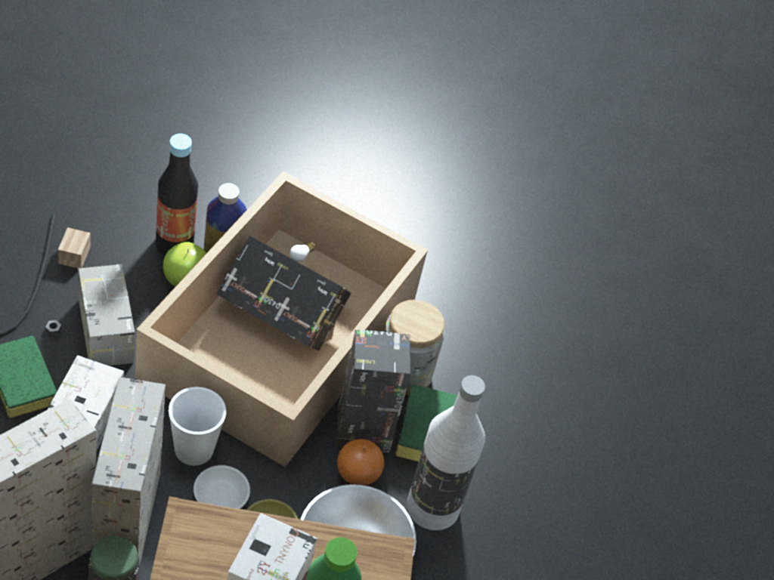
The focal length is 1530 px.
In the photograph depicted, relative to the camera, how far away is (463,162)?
2610 mm

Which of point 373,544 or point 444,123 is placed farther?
point 444,123

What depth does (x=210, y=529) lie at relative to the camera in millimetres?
1623

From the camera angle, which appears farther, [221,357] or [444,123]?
[444,123]

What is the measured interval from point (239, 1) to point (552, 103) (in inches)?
23.45

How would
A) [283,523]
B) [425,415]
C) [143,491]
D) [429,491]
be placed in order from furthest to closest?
1. [425,415]
2. [429,491]
3. [143,491]
4. [283,523]

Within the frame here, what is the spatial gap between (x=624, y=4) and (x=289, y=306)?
1.072 metres

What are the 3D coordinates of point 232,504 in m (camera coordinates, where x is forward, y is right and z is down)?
(2.126, -0.214, 0.297)

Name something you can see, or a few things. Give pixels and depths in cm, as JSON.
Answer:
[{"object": "bottle", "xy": [177, 198], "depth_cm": 228.0}]

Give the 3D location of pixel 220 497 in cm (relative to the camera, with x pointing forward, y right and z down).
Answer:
(213.0, -23.1, 28.8)

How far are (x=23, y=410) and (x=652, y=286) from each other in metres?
1.017

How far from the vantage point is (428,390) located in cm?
225.9

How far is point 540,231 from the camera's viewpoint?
8.323 ft

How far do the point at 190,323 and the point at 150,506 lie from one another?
337 mm

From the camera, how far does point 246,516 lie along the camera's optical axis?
1.639 metres

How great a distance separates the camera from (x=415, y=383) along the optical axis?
2.262 metres

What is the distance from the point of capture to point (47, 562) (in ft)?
6.547

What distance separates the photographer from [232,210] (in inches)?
90.66
